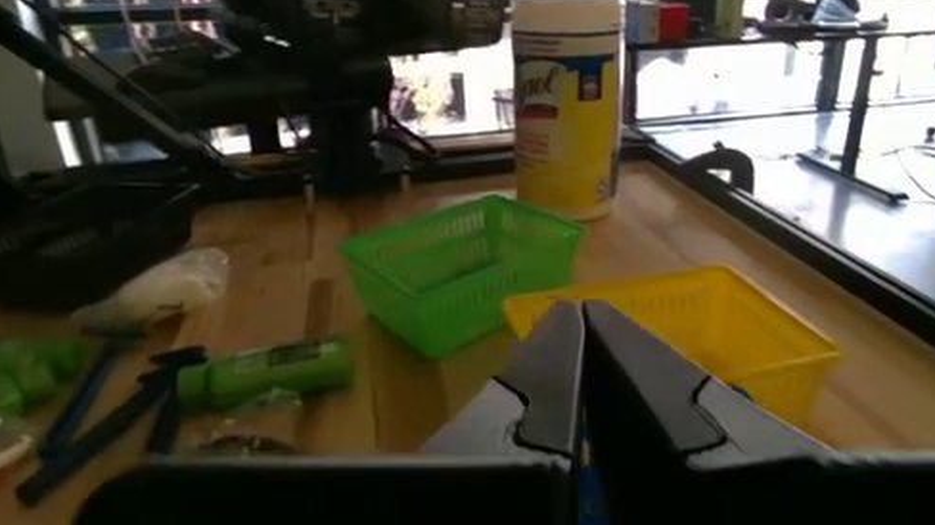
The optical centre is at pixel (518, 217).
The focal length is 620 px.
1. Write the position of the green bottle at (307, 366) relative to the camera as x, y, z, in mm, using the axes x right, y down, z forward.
(-131, 90, 366)
